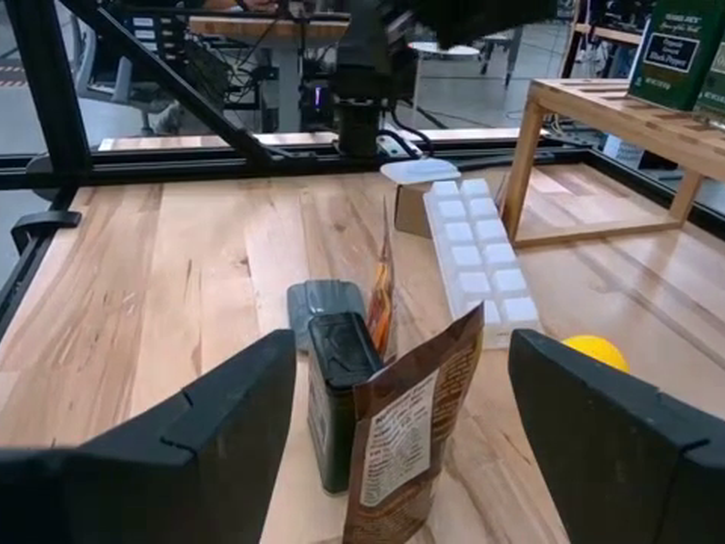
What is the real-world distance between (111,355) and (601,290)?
0.422 meters

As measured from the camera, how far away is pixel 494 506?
0.267 metres

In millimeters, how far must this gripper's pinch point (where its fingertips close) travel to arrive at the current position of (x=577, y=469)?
41

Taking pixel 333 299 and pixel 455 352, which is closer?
pixel 455 352

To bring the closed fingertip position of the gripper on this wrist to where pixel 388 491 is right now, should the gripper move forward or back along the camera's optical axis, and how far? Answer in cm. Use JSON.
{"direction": "forward", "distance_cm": 10.8}

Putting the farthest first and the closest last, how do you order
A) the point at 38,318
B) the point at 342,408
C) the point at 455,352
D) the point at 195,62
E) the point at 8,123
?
the point at 8,123
the point at 195,62
the point at 38,318
the point at 342,408
the point at 455,352

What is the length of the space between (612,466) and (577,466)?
0.033 feet

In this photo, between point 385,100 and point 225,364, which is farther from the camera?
point 385,100

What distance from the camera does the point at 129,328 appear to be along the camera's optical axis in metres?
0.375

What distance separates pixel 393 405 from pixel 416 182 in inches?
13.77

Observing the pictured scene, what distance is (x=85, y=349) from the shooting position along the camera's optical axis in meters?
0.352

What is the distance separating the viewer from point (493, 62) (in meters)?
4.407

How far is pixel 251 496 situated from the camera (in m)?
0.077

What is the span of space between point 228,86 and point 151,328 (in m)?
2.667

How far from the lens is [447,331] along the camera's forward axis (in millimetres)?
198

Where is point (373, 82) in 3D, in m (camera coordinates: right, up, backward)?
(0.014, 0.232, -0.598)

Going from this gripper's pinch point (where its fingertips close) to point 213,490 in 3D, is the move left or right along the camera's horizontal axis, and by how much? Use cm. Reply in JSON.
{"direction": "left", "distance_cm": 2.9}

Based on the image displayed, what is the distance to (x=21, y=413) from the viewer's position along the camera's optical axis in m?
0.301

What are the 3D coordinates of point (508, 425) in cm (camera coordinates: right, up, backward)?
(9.4, -9.9, -31.5)

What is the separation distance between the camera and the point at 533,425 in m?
0.094

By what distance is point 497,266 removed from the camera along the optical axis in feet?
1.326

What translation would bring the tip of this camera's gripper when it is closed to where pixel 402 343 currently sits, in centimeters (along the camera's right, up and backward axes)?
(2.1, -3.7, -27.1)

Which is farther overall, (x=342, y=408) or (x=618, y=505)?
(x=342, y=408)

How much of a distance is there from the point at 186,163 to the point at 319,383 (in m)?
0.467

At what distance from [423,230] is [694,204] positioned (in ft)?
1.158

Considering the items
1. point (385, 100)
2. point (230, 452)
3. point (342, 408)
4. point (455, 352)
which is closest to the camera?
point (230, 452)

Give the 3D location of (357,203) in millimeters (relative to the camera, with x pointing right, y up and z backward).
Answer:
(-6, 83, -590)
